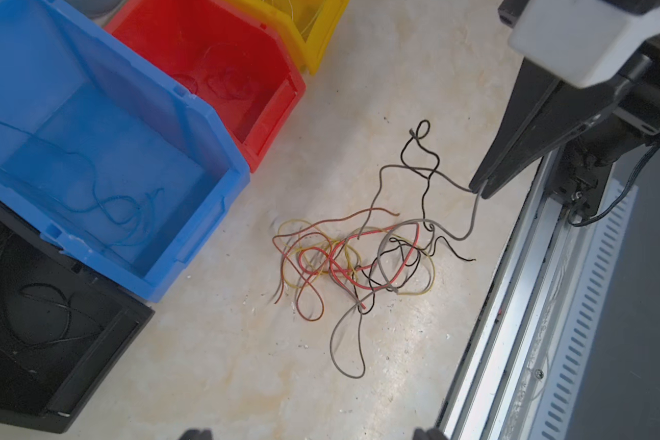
is the blue bin seen at (210,137) on the gripper's right side
Answer yes or no.
No.
How far do the fingertips need to slide left or right to match up with the red bin seen at (280,78)? Use meters.
My estimate is 0.025 m to the left.
The black bin seen at (95,376) — how far ahead of the fingertips along the approach axis? Use meters.
It's 0.158 m.
by how far is the blue bin seen at (210,137) above or below the gripper axis in the wrist cam image
Use meters.
The blue bin seen at (210,137) is 0.030 m up.
How far must I push the gripper forward so the fingertips line up with the blue bin seen at (210,137)? Use meters.
It's 0.246 m.
